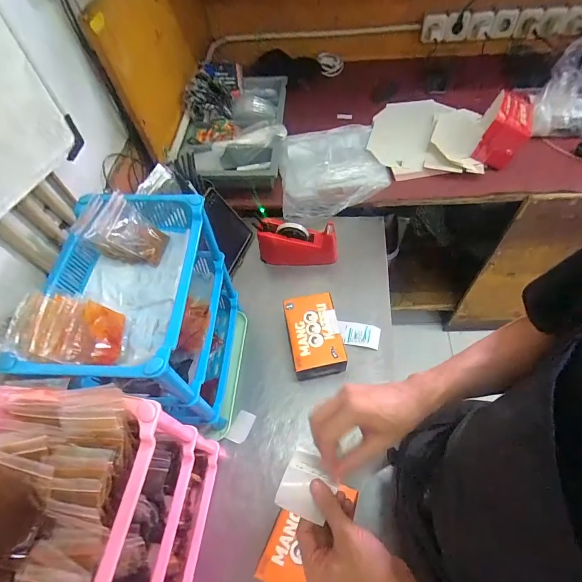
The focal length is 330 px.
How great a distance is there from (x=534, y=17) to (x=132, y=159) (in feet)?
4.465

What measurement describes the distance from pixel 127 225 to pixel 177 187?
1.062 ft

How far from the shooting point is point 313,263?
89.1cm

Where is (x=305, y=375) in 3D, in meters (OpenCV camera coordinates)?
(0.035, 0.188, 0.716)

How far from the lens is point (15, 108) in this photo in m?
0.519

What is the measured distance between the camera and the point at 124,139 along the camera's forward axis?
2.739 feet

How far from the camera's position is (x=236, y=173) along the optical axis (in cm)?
94.1

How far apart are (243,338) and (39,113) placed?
504mm

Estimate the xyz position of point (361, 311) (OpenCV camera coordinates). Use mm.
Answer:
(317, 95, 1436)

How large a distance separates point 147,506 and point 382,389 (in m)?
0.356

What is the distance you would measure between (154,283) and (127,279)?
4.1cm

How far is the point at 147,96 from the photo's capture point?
3.227ft

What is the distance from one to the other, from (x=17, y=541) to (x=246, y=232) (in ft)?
2.524

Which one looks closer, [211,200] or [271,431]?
[271,431]

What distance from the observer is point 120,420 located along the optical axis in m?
0.363

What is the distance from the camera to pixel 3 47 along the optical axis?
1.667 feet

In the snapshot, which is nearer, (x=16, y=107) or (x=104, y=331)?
(x=104, y=331)

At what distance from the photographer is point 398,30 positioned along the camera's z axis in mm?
1275

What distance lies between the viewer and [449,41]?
1243mm

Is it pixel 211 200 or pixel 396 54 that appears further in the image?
pixel 396 54

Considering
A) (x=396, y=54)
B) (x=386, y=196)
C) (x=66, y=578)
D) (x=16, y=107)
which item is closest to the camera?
(x=66, y=578)

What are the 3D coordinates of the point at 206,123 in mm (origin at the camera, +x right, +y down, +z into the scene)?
(-250, -503, 1083)

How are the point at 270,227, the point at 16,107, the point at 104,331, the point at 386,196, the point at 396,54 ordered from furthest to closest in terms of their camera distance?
the point at 396,54
the point at 386,196
the point at 270,227
the point at 16,107
the point at 104,331
